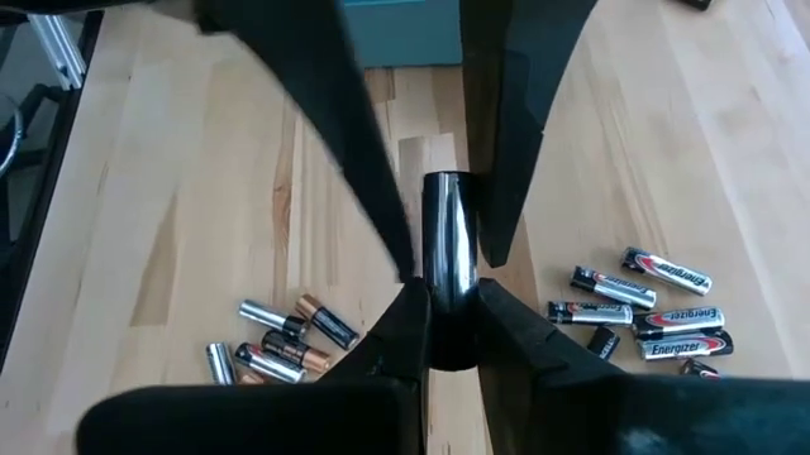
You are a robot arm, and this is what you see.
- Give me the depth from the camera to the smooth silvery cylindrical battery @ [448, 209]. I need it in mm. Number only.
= 99
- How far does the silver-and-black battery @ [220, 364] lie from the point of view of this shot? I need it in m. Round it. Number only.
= 0.28
